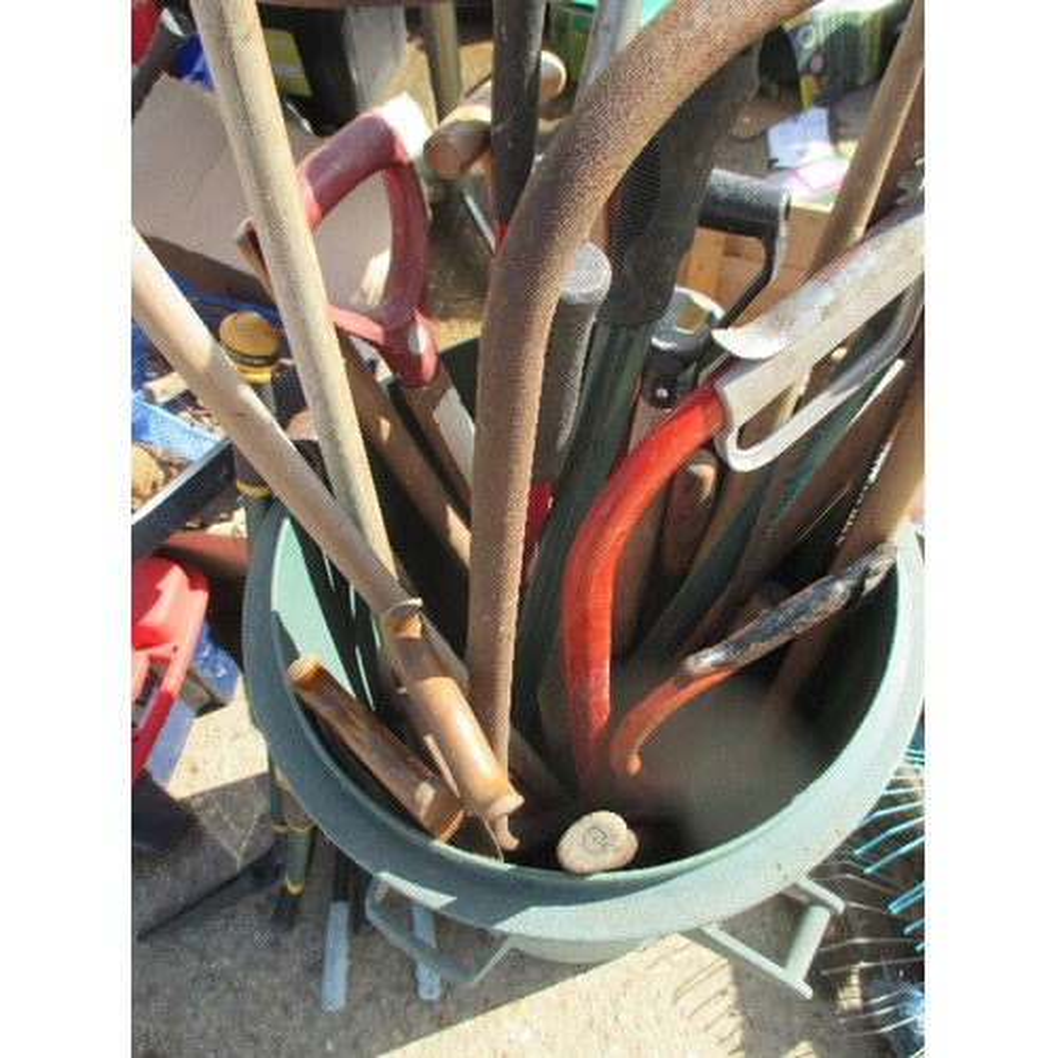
> the black rubber grip seen at [671, 193] how wide
Measure in inches. Tell me briefly.
About 1.9 inches, judging by the image.
> Does a 30 inches opening suffice to grasp the green plastic bin seen at [536, 894] across its width?
yes
